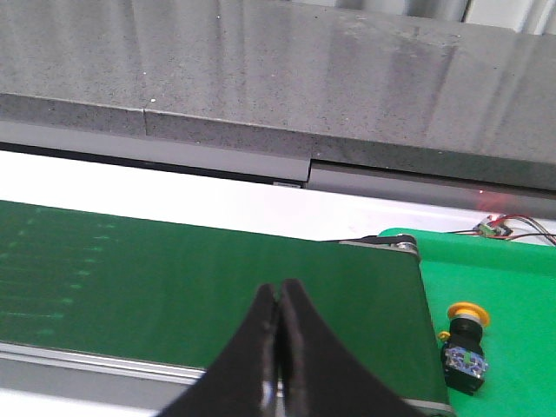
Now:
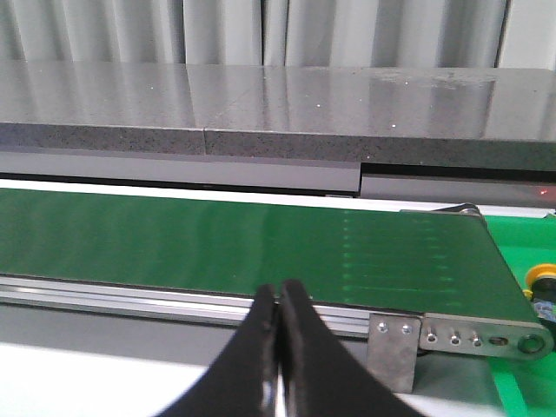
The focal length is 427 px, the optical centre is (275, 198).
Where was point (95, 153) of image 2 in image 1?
[20, 122]
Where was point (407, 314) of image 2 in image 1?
hidden
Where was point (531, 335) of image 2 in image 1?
[437, 413]
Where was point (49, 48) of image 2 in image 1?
out of view
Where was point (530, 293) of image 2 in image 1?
[447, 335]
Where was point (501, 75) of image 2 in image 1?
[466, 36]
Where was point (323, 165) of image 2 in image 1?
[272, 155]
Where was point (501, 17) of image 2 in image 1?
out of view
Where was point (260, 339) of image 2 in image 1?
on the gripper
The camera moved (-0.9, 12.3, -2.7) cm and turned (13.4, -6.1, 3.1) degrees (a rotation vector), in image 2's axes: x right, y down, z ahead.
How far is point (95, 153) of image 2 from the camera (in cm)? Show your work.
Match in image 1: (20, 122)
Lens distortion: small
With the camera's turn undone = (20, 122) rotated by (-13.4, 6.1, -3.1) degrees = (80, 236)
Shift in y = 236 - 153 = 83 px
Pixels from centre = 236 - 198 = 38 px
Depth = (focal length · move down - pixels from centre · move ahead) / shift = (427 · 12.3 - 38 · (-2.7)) / 83 = (5252.1 - (-102.6)) / 83 = 5354.7 / 83 = 64.5 cm
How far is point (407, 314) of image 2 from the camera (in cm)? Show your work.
Match in image 1: hidden, so can't triangulate
Estimated depth ≈ 29.1 cm
